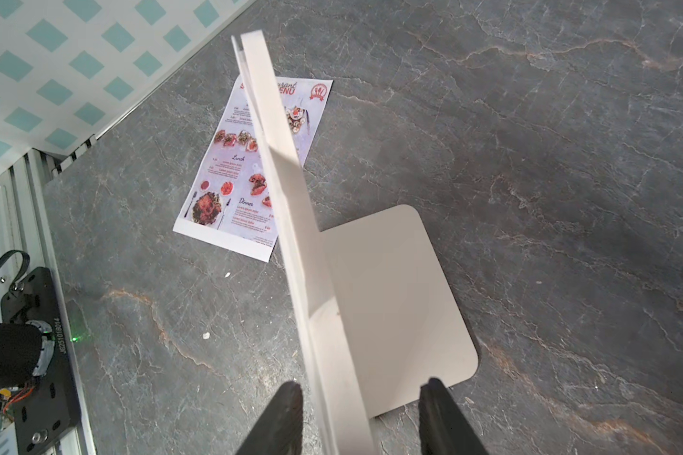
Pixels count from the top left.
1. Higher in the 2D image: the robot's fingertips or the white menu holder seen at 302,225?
The white menu holder seen at 302,225 is higher in the 2D image.
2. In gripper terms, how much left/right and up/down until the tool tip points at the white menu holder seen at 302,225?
Go 1.8 centimeters left and 4.5 centimeters up.
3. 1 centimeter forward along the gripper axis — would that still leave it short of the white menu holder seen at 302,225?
yes
